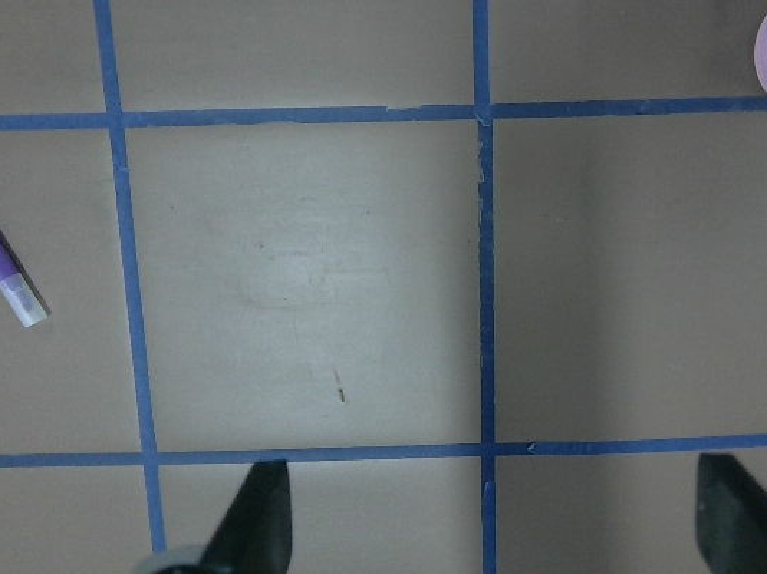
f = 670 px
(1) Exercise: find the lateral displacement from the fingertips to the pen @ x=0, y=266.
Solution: left by 0.304 meters
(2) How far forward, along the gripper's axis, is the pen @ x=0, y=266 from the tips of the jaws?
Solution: about 0.280 meters
